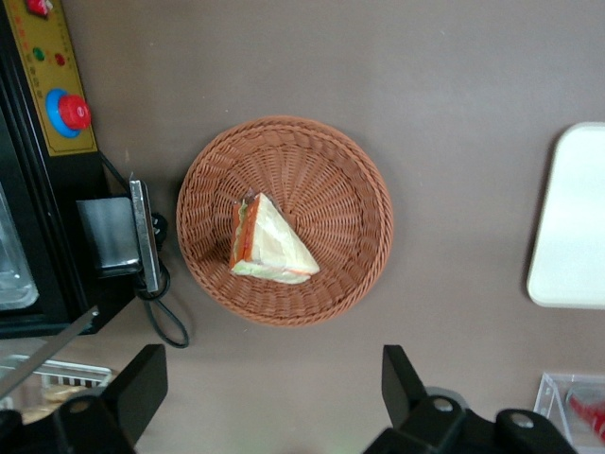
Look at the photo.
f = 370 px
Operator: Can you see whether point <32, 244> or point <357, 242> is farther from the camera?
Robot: point <357, 242>
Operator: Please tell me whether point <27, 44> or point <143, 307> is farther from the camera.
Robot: point <143, 307>
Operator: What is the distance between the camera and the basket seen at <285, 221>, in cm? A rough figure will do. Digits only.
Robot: 50
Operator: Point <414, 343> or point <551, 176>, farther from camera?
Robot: point <414, 343>
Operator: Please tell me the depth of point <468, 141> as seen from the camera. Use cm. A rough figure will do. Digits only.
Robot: 50
